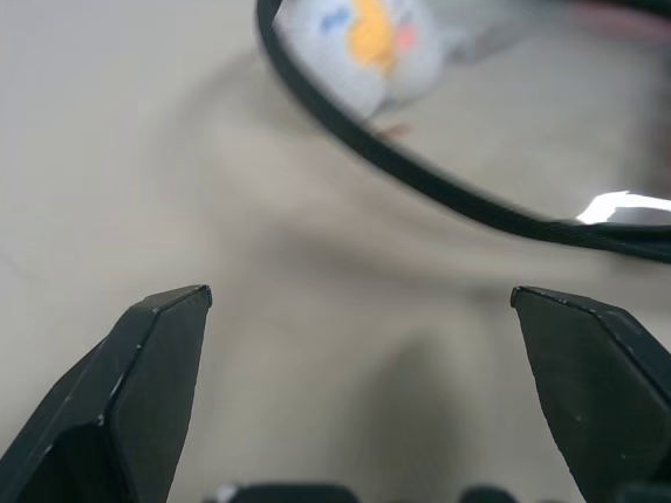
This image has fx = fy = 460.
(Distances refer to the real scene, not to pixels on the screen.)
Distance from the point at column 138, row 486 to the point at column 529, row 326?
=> Straight line: 0.077 m.
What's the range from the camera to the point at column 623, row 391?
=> Around 0.068 m.
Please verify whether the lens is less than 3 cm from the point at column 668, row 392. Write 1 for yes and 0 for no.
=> 0
